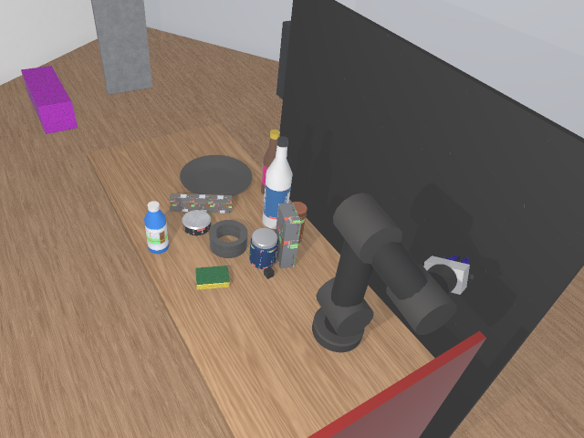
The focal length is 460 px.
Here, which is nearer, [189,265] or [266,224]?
[189,265]

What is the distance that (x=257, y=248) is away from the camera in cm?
125.2

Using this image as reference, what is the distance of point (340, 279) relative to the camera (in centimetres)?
101.2

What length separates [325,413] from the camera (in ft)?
3.324

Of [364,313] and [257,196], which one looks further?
[257,196]

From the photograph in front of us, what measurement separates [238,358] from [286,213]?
388 millimetres

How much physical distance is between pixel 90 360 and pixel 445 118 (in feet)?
5.557

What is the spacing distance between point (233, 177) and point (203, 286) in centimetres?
49.6

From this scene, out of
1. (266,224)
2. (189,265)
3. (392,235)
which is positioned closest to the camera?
(392,235)

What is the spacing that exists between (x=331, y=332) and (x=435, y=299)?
0.316 metres

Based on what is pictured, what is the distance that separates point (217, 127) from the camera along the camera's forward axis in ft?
6.016

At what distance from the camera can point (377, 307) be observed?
124.6 centimetres

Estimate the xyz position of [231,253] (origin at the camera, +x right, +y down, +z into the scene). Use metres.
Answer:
(-0.172, 0.097, 1.310)

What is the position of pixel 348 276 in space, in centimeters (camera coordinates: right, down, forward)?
(12.0, 12.4, 99.0)

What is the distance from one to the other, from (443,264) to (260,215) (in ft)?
2.005

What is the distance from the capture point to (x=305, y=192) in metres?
2.047

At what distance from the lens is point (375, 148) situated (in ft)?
5.127

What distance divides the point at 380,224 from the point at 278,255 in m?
0.497

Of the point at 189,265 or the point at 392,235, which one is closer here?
the point at 392,235

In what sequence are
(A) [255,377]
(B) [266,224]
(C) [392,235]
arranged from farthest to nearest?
(B) [266,224]
(A) [255,377]
(C) [392,235]

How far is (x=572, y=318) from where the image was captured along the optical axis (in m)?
2.422

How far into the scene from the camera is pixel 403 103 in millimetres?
1394

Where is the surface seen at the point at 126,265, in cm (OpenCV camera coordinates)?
(-84.6, 24.0, 236.4)
